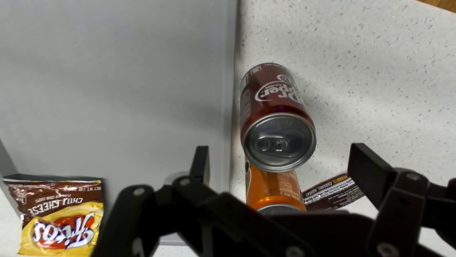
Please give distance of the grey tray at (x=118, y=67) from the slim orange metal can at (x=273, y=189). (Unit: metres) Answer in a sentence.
The distance is about 0.197 m.
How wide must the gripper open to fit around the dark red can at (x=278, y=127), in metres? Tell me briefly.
Probably around 0.051 m.
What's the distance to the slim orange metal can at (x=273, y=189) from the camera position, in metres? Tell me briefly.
0.239 m or so.
